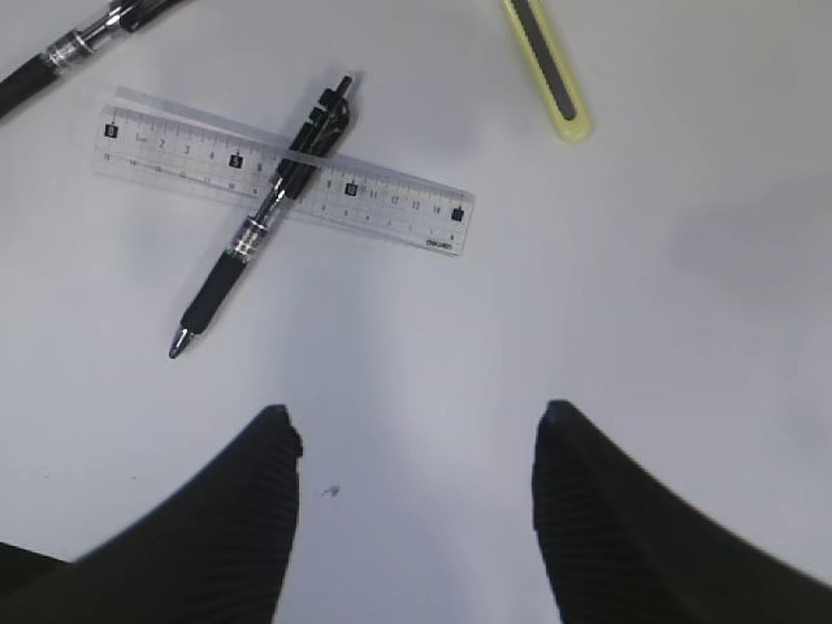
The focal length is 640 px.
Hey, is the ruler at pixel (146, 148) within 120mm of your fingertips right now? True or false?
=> false
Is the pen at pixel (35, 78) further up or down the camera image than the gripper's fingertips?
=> up
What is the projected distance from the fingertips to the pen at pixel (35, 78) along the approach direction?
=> 0.187m
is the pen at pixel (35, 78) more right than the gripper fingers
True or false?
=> false
